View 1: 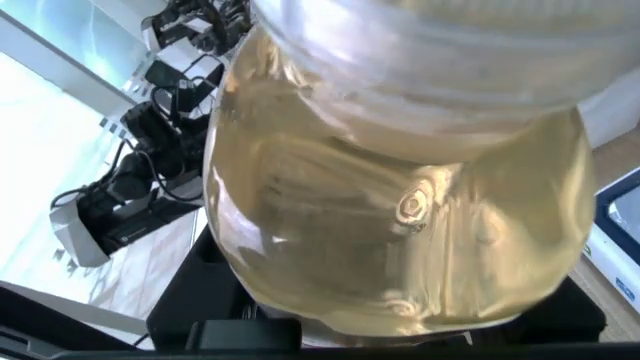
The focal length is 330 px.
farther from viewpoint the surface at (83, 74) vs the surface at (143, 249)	the surface at (143, 249)
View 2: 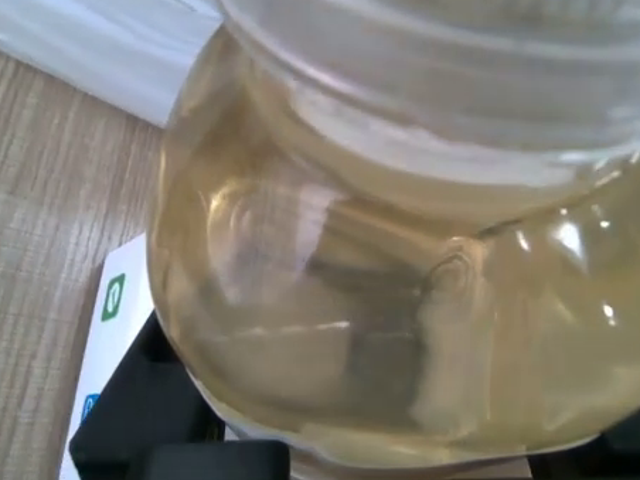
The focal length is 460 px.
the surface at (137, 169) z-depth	202 mm
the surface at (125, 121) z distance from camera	204 mm
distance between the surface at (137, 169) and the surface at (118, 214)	24 mm
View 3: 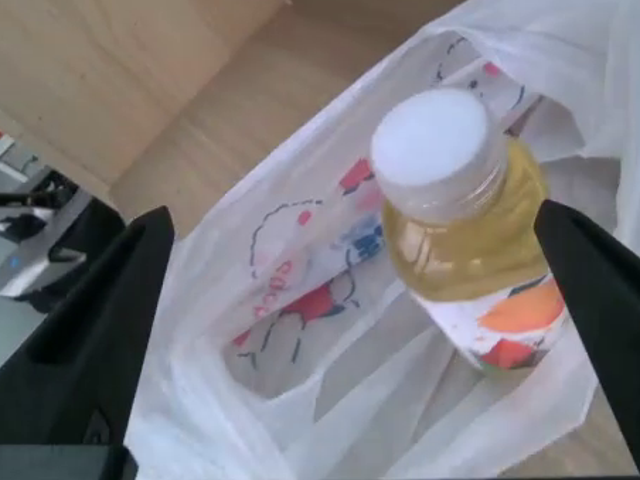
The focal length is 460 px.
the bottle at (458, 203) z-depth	140 mm
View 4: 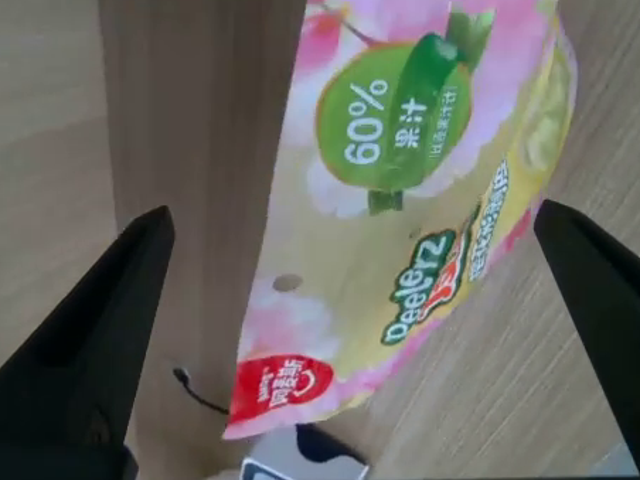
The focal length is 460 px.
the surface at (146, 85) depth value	371 mm
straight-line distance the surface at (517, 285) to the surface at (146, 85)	314 mm
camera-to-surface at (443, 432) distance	368 mm
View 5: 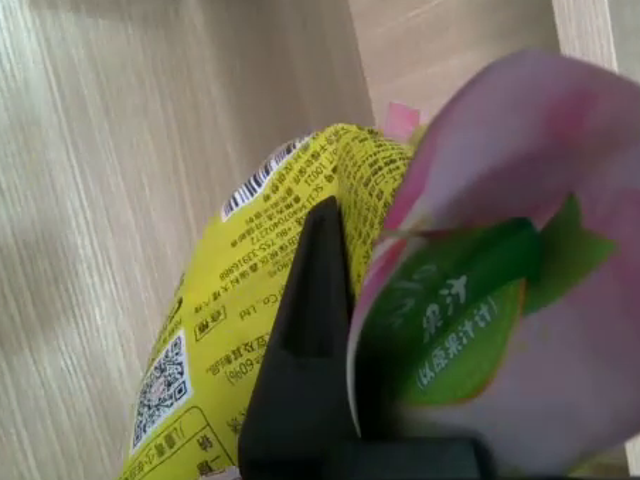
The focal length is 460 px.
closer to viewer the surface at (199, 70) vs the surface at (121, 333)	the surface at (121, 333)
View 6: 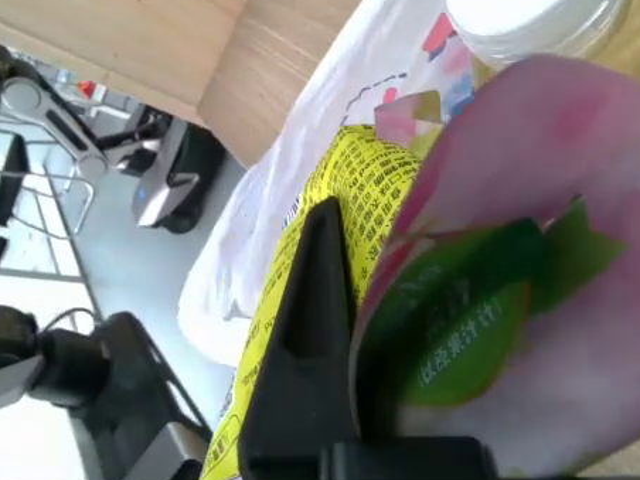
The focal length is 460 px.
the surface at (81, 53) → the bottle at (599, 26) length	509 mm
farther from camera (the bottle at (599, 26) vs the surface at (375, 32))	the surface at (375, 32)
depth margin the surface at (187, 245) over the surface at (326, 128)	1493 mm
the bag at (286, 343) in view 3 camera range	304 mm
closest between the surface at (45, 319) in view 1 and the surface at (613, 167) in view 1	the surface at (613, 167) in view 1
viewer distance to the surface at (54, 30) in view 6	458 mm
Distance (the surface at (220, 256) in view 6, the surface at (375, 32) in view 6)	154 mm
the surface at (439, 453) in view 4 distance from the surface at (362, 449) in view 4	81 mm
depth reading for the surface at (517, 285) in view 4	287 mm
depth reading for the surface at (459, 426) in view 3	243 mm
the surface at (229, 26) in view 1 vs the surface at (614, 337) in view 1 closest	the surface at (614, 337) in view 1
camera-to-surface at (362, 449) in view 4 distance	431 mm
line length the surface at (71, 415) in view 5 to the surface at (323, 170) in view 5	228 mm
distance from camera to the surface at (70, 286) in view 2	171 mm
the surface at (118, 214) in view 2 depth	191 mm
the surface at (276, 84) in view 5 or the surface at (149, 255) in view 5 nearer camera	the surface at (149, 255) in view 5
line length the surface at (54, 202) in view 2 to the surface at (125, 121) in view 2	50 mm
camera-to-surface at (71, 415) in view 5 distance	261 mm
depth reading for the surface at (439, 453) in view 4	380 mm
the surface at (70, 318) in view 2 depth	168 mm
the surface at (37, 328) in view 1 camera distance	475 mm
